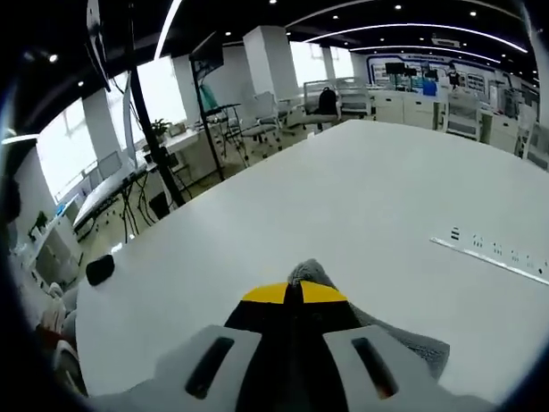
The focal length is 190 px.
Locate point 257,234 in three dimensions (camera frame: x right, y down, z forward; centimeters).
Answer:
(-2.5, 4.2, 27.8)

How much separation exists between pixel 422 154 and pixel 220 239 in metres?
0.505

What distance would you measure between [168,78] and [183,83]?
16.28 inches

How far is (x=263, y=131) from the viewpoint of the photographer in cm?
266.9

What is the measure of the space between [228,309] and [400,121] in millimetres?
2576

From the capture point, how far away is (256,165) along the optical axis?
0.511 m

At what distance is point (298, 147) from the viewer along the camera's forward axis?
0.558 metres

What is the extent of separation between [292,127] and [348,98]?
1.487 m

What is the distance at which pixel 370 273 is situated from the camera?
17.7 centimetres

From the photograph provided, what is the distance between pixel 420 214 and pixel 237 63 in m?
5.153

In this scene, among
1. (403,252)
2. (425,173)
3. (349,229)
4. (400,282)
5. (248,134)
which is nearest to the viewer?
(400,282)

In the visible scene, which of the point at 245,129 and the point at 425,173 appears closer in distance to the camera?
the point at 425,173

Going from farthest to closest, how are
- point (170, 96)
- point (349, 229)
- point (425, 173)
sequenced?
point (170, 96) → point (425, 173) → point (349, 229)

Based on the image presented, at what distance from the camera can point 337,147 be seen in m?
0.492

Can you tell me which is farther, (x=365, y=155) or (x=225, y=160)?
(x=225, y=160)

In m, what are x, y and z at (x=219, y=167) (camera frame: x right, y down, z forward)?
(-0.538, -0.366, 1.746)

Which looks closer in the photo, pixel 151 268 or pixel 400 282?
pixel 400 282

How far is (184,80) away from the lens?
323.1 cm

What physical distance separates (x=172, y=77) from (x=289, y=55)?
8.998 ft

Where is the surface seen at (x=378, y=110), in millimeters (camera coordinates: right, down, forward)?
(1354, -1261, 1986)

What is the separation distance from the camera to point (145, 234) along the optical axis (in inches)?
13.74

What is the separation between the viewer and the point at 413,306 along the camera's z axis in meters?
0.128

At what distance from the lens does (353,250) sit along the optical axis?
0.211 m
